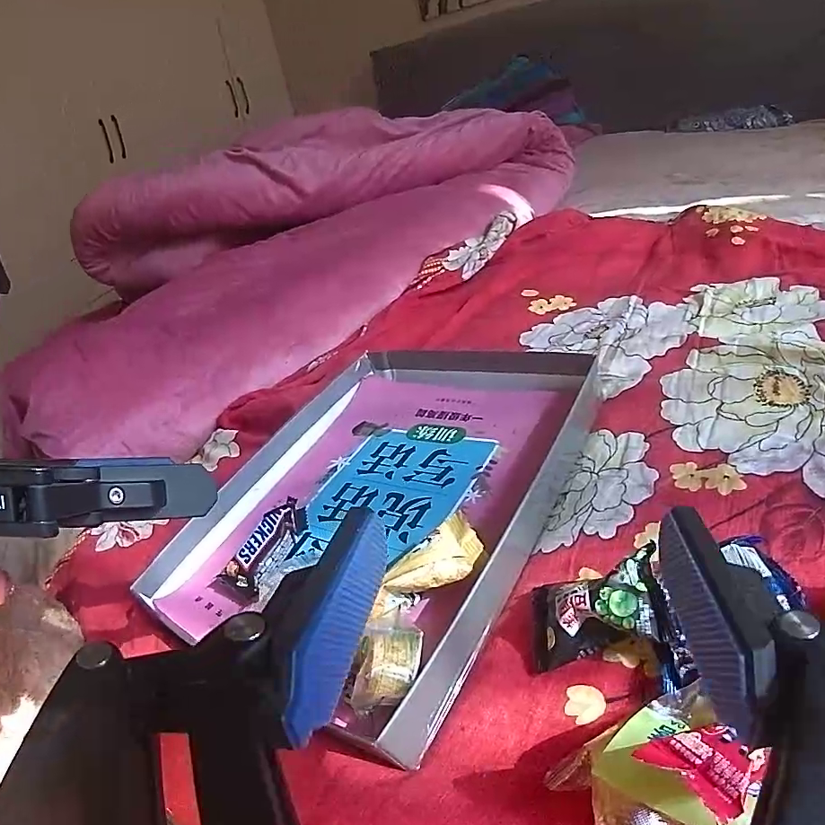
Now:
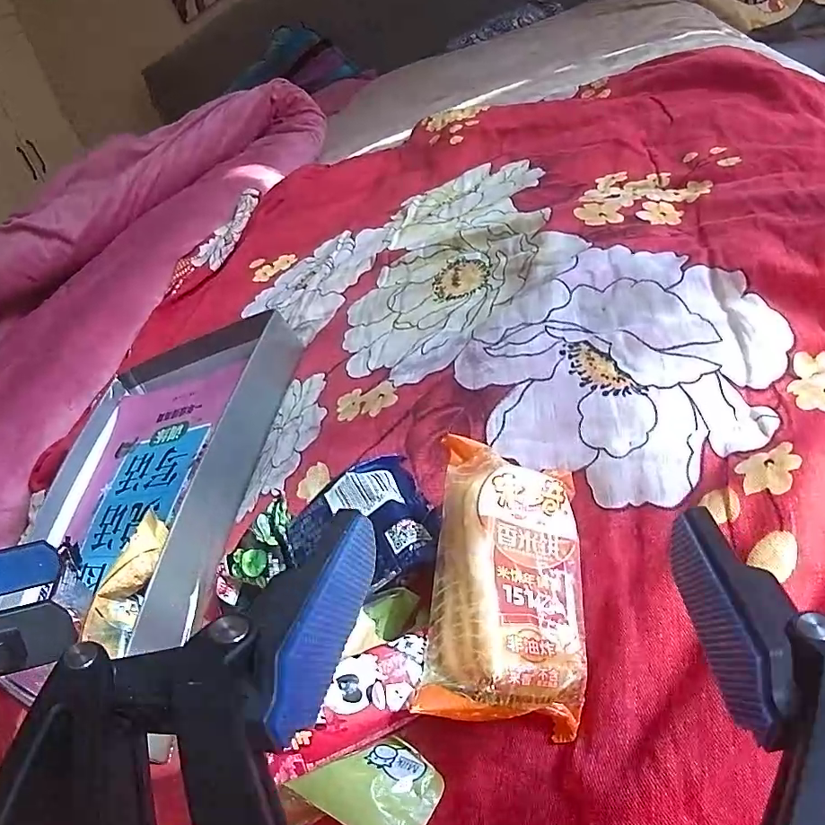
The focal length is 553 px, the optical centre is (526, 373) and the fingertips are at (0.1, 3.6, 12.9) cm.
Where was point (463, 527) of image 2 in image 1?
out of view
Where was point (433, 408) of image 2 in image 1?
[785, 503]
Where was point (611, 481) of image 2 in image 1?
out of view
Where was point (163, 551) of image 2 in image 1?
[483, 565]
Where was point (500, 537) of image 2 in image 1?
out of view
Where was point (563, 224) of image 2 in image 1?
out of view
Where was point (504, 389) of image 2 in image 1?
out of view
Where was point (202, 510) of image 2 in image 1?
[522, 533]
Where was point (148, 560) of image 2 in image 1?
[454, 567]
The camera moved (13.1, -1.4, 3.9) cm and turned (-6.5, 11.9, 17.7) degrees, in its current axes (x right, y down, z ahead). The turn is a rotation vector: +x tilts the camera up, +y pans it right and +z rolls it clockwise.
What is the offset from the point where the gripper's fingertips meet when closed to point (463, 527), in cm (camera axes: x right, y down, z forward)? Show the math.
Match in image 1: out of view, so can't triangulate
Depth ≈ 16.7 cm
Right of the camera ≈ -2.0 cm
Down from the camera ≈ 4.8 cm
Offset = (right, down, depth) − fingertips = (-2.0, 4.8, 16.7) − (0.1, 3.6, 12.9) = (-2.1, 1.2, 3.8) cm
Between the fingers? no
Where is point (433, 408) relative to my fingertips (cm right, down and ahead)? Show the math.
Match in image 1: (785, 503)
Lens distortion: too large to triangulate
Depth ≈ 25.0 cm
Right of the camera = (x − centre x) × depth ÷ focal length = (433 − 526) × 25.0 ÷ 553 = -4.2 cm
Down from the camera = (y − centre y) × depth ÷ focal length = (408 − 373) × 25.0 ÷ 553 = 1.6 cm
Offset = (right, down, depth) − fingertips = (-4.2, 1.6, 25.0) − (0.1, 3.6, 12.9) = (-4.3, -2.0, 12.1) cm
Between the fingers? no
